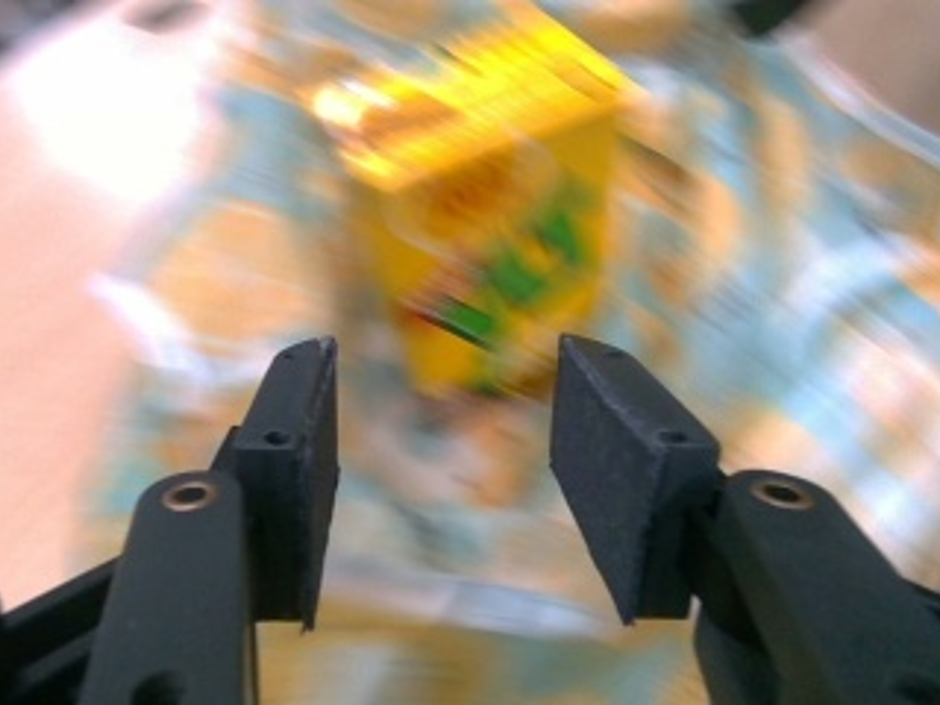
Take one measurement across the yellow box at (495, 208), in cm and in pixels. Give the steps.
True span ≈ 6.3 cm
Edge pixels: (374, 254), (608, 166)
Span in pixels = √((608 − 374)² + (254 − 166)²) = 250 px
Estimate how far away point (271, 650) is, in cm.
18.3
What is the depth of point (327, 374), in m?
0.095
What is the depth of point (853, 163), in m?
0.256
